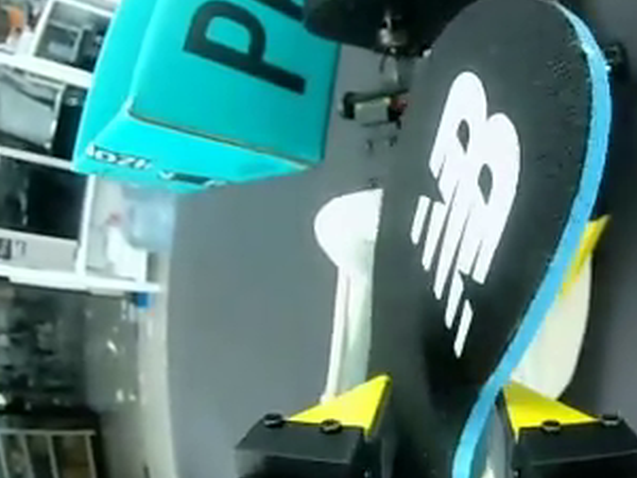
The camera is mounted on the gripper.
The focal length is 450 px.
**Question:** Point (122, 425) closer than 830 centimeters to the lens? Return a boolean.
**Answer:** true

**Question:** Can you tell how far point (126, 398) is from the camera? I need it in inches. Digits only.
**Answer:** 134.8

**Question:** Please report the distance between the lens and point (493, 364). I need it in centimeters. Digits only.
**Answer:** 8.2

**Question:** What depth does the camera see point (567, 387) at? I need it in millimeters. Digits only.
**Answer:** 183

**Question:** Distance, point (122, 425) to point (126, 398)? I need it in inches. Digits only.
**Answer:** 15.7

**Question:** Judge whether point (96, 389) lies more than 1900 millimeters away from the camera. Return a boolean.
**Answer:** true

